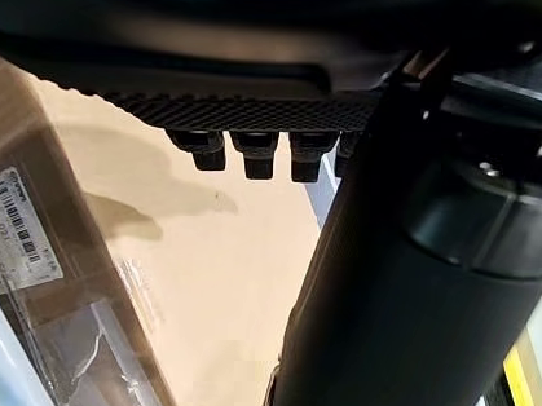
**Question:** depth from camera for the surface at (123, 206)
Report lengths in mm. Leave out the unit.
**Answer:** 233

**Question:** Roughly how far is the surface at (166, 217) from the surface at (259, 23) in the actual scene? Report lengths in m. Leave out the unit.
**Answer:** 0.215

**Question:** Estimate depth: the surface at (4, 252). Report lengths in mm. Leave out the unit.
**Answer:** 276

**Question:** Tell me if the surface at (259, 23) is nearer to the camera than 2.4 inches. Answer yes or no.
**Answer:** yes

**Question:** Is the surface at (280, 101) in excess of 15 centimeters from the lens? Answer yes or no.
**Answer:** no

